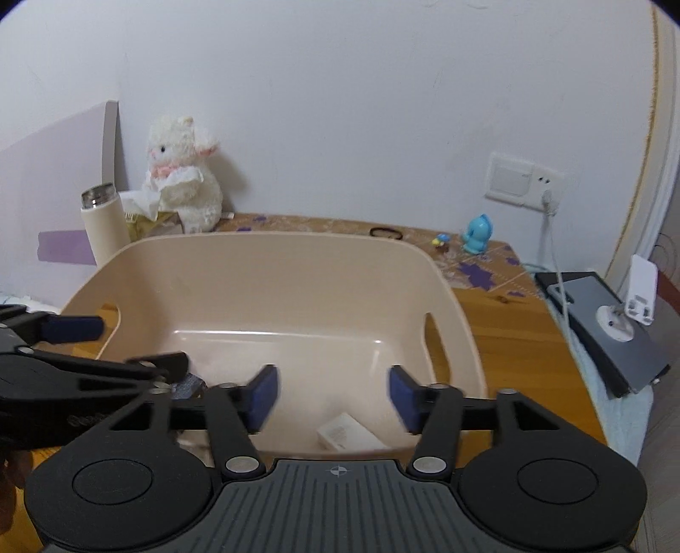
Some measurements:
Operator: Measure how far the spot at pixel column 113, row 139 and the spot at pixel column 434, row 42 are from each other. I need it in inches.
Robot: Approx. 26.7 in.
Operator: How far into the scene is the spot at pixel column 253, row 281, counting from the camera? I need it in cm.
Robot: Approx. 30.7 cm.
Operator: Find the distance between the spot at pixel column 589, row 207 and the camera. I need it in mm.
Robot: Approx. 505 mm.
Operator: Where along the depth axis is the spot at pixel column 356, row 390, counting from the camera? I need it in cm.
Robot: Approx. 28.7 cm.
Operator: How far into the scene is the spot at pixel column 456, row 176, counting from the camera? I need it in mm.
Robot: Approx. 531 mm.
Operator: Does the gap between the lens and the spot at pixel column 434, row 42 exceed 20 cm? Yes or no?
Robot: Yes.
